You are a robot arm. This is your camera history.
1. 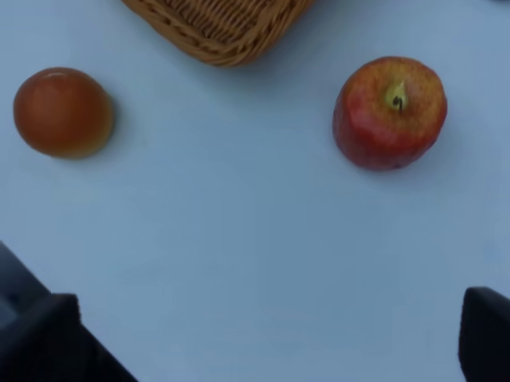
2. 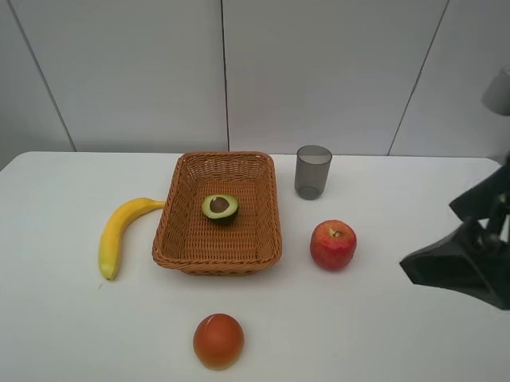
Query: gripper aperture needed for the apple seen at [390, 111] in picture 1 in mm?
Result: roughly 70 mm
